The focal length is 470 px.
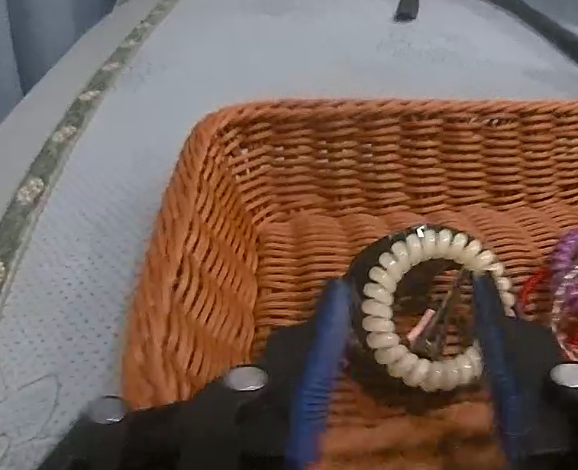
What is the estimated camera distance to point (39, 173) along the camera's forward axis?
13.05 inches

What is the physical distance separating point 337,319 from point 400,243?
0.219 ft

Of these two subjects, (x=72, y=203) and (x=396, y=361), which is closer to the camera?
(x=396, y=361)

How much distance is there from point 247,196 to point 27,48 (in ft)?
1.85

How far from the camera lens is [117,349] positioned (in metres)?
0.21

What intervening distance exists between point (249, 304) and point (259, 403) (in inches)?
5.02

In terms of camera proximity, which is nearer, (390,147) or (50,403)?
(50,403)

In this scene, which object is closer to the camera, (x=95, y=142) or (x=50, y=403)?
(x=50, y=403)

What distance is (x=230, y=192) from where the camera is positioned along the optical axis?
0.23 meters

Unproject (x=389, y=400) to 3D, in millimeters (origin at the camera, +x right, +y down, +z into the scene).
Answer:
(36, 64, 170)

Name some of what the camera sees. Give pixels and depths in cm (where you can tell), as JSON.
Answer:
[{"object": "purple spiral tie", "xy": [564, 264]}, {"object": "cream spiral hair tie", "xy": [374, 317]}, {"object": "orange wicker basket", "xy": [411, 118], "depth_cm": 23.9}]

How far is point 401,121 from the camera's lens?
9.45 inches

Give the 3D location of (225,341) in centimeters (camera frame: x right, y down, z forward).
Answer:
(-2.6, 4.1, 18.0)

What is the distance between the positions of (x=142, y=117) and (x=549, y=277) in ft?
1.12

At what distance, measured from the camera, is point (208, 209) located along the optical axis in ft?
0.66

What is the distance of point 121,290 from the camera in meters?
0.24

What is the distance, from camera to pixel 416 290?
0.18 metres

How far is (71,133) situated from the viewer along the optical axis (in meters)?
0.38
